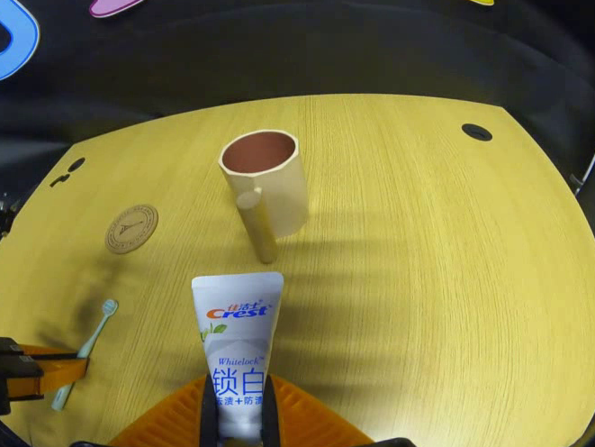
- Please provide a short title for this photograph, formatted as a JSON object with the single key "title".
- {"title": "Gripper Holding Toothpaste Above a Wooden Table"}
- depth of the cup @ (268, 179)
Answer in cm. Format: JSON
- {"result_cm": 26.0}
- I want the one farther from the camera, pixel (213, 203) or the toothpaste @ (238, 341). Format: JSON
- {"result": "pixel (213, 203)"}
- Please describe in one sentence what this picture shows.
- A gripper holds a tube of Crest toothpaste above a wooden table on which a cup with a handle, a round coaster and a toothbrush are placed.
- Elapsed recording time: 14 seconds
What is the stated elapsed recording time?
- The stated elapsed recording time is 14 seconds.
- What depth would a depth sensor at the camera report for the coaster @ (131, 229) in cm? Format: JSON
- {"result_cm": 37.4}
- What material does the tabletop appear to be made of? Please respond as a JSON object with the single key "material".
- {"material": "wood"}
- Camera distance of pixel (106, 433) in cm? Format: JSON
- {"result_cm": 17.8}
